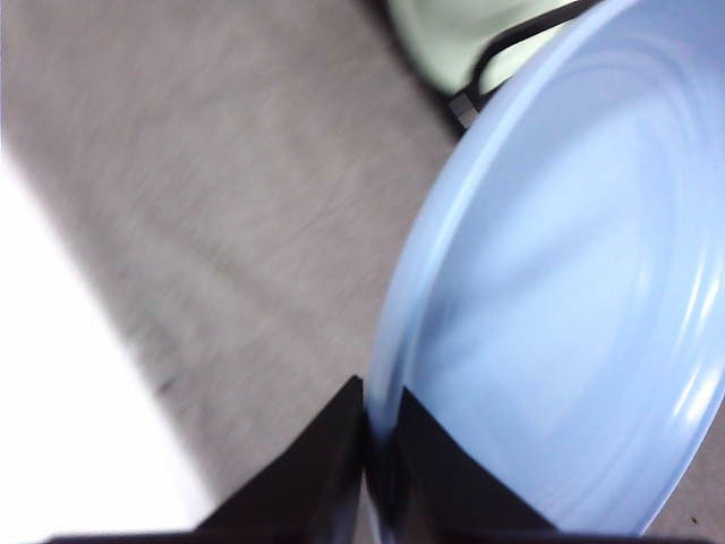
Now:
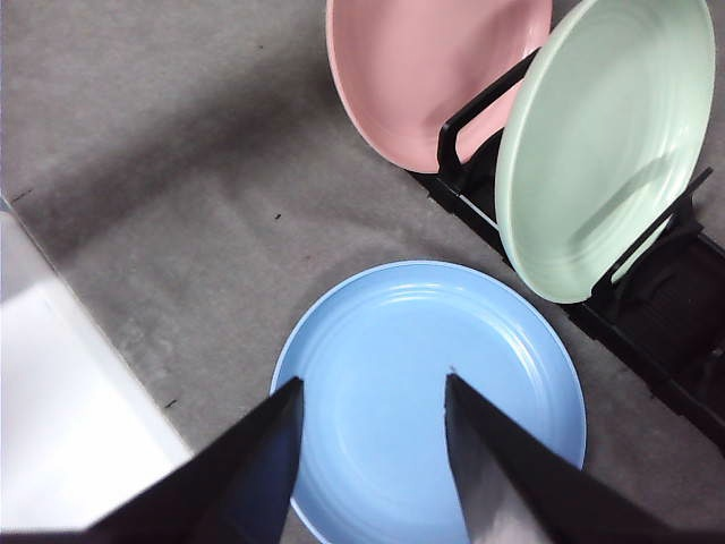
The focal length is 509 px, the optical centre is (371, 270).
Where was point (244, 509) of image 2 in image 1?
on the gripper
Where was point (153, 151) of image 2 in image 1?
out of view
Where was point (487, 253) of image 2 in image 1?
[376, 44]
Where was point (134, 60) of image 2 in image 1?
out of view
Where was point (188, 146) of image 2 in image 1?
out of view
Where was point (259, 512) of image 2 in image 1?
on the gripper
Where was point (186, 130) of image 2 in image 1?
out of view
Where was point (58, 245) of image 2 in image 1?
out of view
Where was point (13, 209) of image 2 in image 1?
out of view
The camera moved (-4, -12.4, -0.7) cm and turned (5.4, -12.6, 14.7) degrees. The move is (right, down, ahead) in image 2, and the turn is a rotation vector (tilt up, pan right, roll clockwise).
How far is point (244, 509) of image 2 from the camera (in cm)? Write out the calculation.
Same point in image 1: it moves with the camera, so can't triangulate
Depth by eye ≈ 8.2 cm
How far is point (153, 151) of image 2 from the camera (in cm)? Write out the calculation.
Same point in image 1: out of view, so can't triangulate
Depth by eye ≈ 43.5 cm
